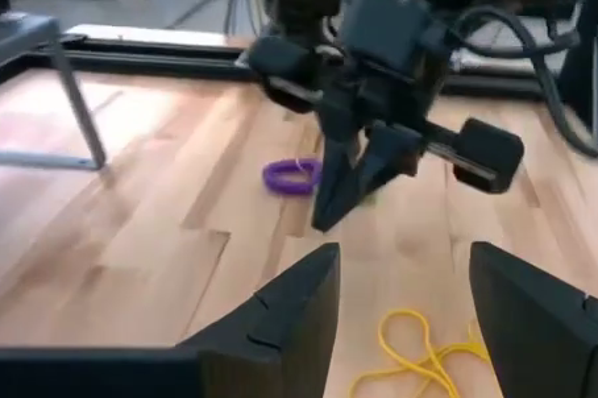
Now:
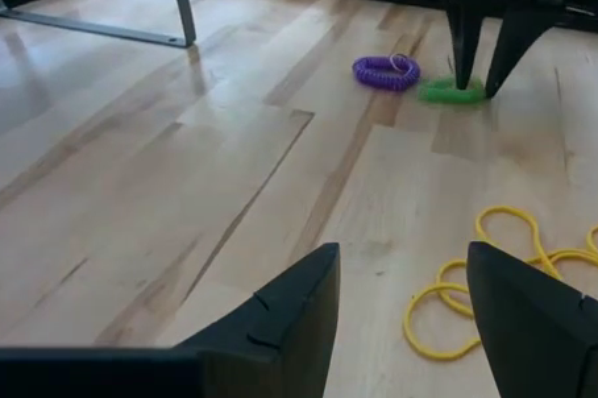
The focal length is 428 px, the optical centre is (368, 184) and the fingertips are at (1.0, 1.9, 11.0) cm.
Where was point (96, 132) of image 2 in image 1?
[17, 291]
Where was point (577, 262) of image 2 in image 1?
[461, 355]
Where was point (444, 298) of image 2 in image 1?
out of view
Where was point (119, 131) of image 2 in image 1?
[40, 286]
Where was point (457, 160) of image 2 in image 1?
[362, 264]
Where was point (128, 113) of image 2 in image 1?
[47, 261]
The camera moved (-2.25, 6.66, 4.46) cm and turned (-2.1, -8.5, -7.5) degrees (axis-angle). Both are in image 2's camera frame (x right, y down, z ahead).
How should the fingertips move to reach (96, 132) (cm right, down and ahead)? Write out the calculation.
In image 1: (17, 291)
Lens distortion: small
Without the rotation = (17, 291) rotated by (2.1, 8.5, 7.5) degrees = (105, 227)
Parallax in y = 227 - 132 = 95 px
Pixels from centre = 227 - 184 = 43 px
Depth = (focal length * move down - pixels from centre * move ahead) / parallax = (428 * 6.66 - 43 * 4.46) / 95 = (2850.48 - 191.78) / 95 = 2658.7 / 95 = 28.0 cm
Right of the camera ~ -18.0 cm
Down from the camera ~ -3.4 cm
Offset = (right, down, depth) - fingertips = (-18.0, -3.4, 28.0) - (1.0, 1.9, 11.0) = (-19.0, -5.3, 17.0) cm
Is that point where the fingertips would close? no
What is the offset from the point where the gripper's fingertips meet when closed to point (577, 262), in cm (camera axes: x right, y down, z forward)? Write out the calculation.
In image 1: (461, 355)
Lens distortion: small
Without the rotation = (461, 355) rotated by (2.1, 8.5, 7.5) degrees = (505, 359)
Parallax in y = 359 - 262 = 97 px
Pixels from centre = 359 - 184 = 175 px
Depth = (focal length * move down - pixels from centre * move ahead) / parallax = (428 * 6.66 - 175 * 4.46) / 97 = (2850.48 - 780.5) / 97 = 2069.98 / 97 = 21.3 cm
Right of the camera ~ 10.5 cm
Down from the camera ~ 4.0 cm
Offset = (right, down, depth) - fingertips = (10.5, 4.0, 21.3) - (1.0, 1.9, 11.0) = (9.5, 2.1, 10.3) cm
Is that point where the fingertips would close? no
